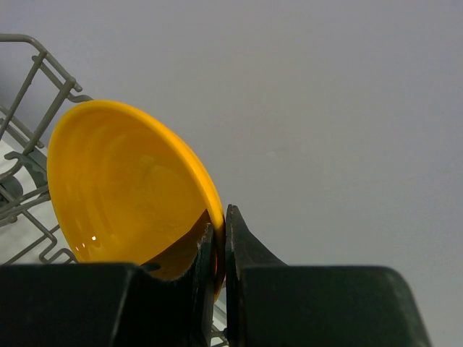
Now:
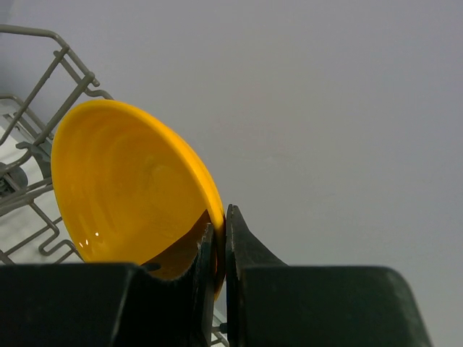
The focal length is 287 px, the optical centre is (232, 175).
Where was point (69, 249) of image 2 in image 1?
[67, 257]
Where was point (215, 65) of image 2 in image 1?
[207, 58]
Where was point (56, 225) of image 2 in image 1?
[53, 234]
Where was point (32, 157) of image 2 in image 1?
[23, 167]
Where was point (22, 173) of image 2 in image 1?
[16, 182]
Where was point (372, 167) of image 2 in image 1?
[379, 157]
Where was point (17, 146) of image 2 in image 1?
[6, 157]
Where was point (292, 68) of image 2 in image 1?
[289, 57]
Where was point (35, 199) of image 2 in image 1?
[30, 209]
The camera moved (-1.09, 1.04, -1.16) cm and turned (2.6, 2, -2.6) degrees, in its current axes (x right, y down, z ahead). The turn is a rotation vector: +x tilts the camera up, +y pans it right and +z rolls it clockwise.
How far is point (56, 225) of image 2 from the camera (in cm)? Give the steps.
Same point in image 1: (53, 234)
Lens distortion: small
Without the rotation = (53, 234) rotated by (-2.6, -2, 2.6) degrees = (34, 241)
Disparity in x = 34 − 56 = -22 px
Pixels from centre = 34 − 232 = -198 px
Depth = (focal length × move right − pixels from centre × move ahead) ÷ disparity = (287 × (-1.09) − (-198) × (-1.16)) ÷ (-22) = (-312.83 − 229.68) ÷ (-22) = -542.51 ÷ (-22) = 24.7 cm
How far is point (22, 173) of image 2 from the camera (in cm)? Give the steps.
Same point in image 1: (16, 182)
Lens distortion: small
Without the rotation = (16, 182) rotated by (-2.6, -2, 2.6) degrees = (-1, 185)
Disparity in x = -1 − 22 = -23 px
Pixels from centre = -1 − 232 = -233 px
Depth = (focal length × move right − pixels from centre × move ahead) ÷ disparity = (287 × (-1.09) − (-233) × (-1.16)) ÷ (-23) = (-312.83 − 270.28) ÷ (-23) = -583.11 ÷ (-23) = 25.4 cm
